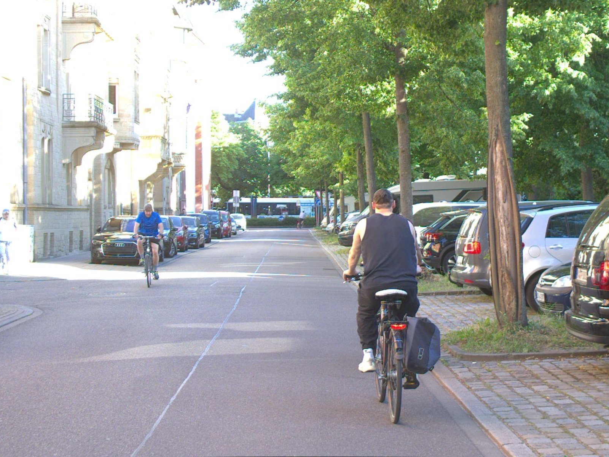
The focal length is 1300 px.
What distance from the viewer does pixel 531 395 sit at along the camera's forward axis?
11065 mm

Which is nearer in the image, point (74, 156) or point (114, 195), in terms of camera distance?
point (74, 156)

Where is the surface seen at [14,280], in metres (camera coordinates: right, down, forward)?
(-6.76, 1.20, 30.42)

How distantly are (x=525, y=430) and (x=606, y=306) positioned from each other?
2.44m

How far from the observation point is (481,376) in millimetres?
12481

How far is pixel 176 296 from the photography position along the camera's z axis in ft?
77.1

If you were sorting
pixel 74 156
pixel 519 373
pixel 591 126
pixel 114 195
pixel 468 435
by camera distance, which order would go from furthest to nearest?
pixel 114 195 > pixel 74 156 > pixel 591 126 > pixel 519 373 > pixel 468 435

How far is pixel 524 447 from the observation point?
8.73 metres

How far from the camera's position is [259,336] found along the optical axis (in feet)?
53.9

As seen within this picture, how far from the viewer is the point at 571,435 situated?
9103 mm

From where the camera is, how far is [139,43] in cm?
5427

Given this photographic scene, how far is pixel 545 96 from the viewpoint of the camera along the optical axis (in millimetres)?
32669

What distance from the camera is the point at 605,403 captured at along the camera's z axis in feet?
34.3

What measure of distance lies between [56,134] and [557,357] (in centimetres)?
2992

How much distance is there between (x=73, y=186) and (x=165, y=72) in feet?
73.7

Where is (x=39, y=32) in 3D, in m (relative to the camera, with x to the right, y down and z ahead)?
(-8.01, -5.87, 39.32)

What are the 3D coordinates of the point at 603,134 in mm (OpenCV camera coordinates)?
(7965, -2487, 34733)

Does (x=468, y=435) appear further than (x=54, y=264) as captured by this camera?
No

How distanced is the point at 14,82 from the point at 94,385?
26.1 metres

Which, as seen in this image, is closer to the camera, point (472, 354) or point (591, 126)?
point (472, 354)

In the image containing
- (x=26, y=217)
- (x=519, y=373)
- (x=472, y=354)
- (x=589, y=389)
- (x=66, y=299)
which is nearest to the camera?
(x=589, y=389)

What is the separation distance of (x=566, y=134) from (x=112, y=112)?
17838 millimetres

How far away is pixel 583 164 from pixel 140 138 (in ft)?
81.0
